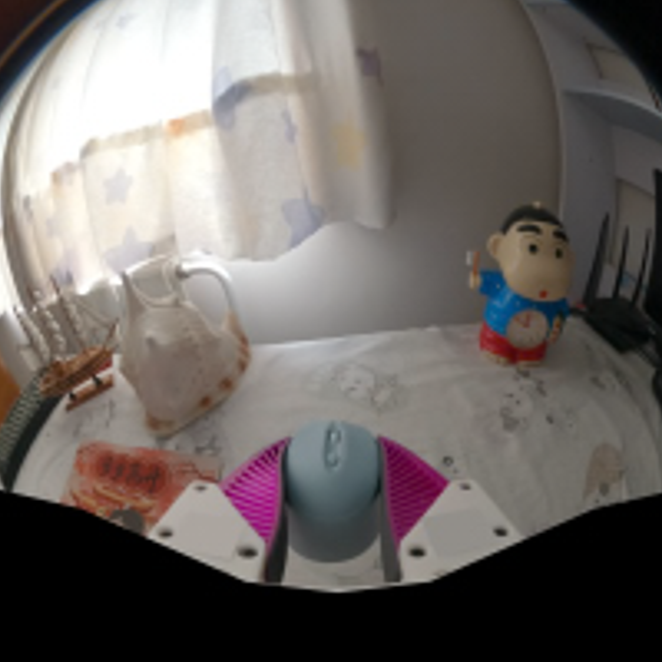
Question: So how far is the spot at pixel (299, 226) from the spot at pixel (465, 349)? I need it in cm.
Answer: 34.3cm

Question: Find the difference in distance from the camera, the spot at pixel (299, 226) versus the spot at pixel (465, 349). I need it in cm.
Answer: 8.4cm

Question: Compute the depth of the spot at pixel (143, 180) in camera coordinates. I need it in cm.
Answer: 47.3cm

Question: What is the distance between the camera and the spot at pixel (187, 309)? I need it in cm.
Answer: 34.7cm

